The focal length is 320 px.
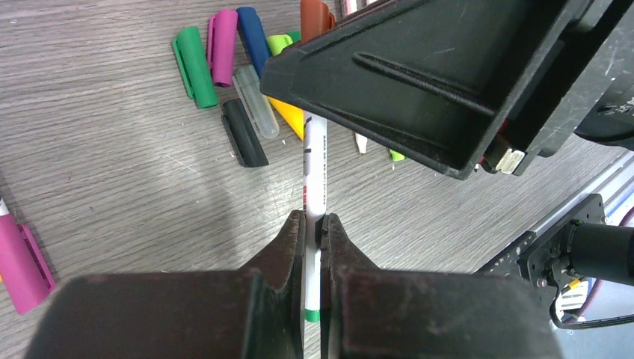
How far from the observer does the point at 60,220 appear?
0.149 meters

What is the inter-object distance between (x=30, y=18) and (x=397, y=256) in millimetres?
259

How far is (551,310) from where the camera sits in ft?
1.229

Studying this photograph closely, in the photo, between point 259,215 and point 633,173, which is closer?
point 259,215

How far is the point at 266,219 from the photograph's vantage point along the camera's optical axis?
201 millimetres

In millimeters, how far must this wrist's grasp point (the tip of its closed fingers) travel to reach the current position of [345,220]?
85

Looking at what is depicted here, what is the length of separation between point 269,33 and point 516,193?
0.991ft

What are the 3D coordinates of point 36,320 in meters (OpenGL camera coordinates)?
(-0.127, -0.063, -0.145)

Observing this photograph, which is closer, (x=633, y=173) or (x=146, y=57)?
(x=146, y=57)

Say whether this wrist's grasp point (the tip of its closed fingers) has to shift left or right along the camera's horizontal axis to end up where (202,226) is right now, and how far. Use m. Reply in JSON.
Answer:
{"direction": "left", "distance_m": 0.062}

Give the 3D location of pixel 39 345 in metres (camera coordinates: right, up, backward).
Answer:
(-0.026, -0.015, -0.030)

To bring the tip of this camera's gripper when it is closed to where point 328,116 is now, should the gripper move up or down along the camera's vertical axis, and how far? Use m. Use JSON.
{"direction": "up", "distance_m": 0.042}

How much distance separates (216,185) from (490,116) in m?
0.142

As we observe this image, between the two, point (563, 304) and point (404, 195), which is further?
point (563, 304)

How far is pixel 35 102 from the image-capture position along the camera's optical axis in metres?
0.144

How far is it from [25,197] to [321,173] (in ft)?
0.436

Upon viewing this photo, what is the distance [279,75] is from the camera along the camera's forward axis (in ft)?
0.376

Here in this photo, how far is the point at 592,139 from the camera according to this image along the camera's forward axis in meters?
0.128

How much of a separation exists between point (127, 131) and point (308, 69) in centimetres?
10.6

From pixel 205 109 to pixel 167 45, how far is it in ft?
0.124

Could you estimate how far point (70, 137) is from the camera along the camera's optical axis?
0.494 feet

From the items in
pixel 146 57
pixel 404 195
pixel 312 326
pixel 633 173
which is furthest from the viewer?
pixel 633 173

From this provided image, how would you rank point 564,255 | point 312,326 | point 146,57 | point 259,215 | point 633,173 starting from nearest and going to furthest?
1. point 146,57
2. point 259,215
3. point 312,326
4. point 564,255
5. point 633,173

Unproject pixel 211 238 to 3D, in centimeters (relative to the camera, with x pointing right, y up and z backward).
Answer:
(-6.0, -3.2, -18.3)

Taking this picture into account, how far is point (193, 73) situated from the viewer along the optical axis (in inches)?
6.71

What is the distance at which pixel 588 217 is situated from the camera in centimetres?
41.0

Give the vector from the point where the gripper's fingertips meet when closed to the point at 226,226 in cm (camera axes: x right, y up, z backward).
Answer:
(-5.0, -0.9, -3.8)
